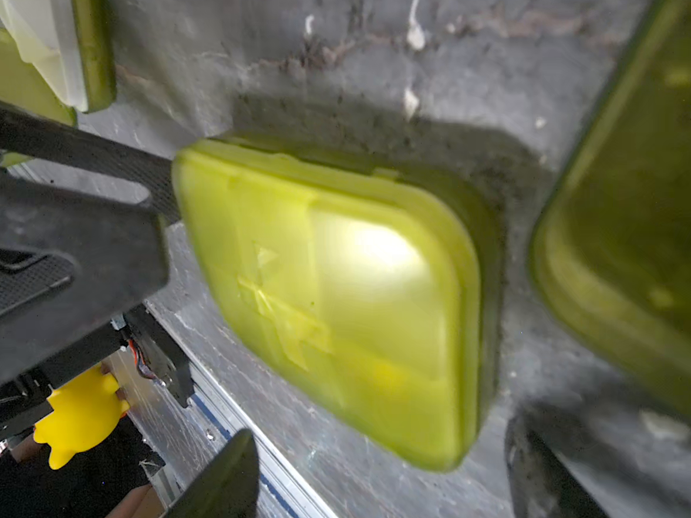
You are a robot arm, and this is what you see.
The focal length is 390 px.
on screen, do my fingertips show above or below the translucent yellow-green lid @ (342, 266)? The fingertips appear below the translucent yellow-green lid @ (342, 266) in the photo.
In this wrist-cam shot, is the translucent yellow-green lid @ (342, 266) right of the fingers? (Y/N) N
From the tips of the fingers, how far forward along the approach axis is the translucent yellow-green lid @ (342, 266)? Something like 8 millimetres.
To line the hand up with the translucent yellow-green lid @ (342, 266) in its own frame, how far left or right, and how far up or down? It's 11 millimetres left and 43 millimetres up in the gripper's frame.
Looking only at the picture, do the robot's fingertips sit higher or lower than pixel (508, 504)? The robot's fingertips are higher in the picture.
